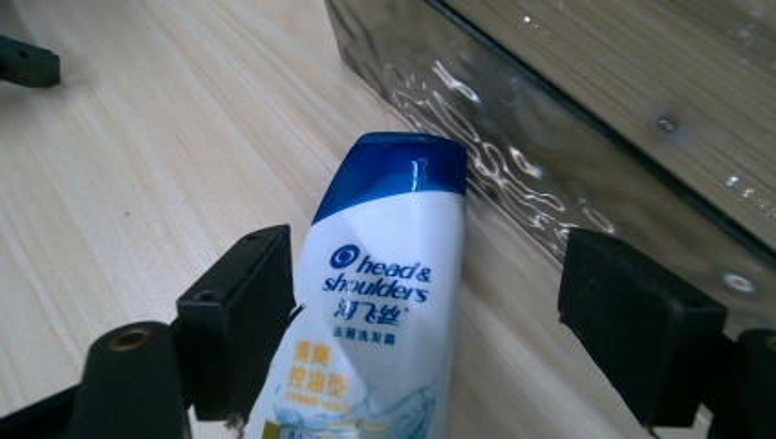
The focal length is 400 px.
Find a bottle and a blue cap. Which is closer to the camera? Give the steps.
Bottle: at (357, 385), depth: about 11.3 cm
Blue cap: at (398, 163), depth: about 13.6 cm
Depths: 11.3 < 13.6
Closer to the camera: bottle
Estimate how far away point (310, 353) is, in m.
0.12
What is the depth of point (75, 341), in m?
0.16
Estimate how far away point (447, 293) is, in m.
0.12
